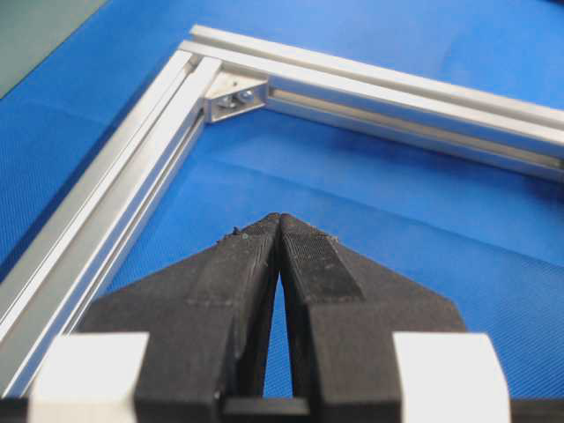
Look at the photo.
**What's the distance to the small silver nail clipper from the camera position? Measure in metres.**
No small silver nail clipper visible.

**Check if the spot at <109, 70> is closer to camera than the spot at <333, 386>.**
No.

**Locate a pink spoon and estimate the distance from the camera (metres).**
Not in frame.

**For the log: distance between the spot at <321, 119> and the spot at <534, 75>? Measure in metres.**
0.162 m.

**Point to the corner bracket, then give the depth in metres.**
<236, 96>, 0.321 m

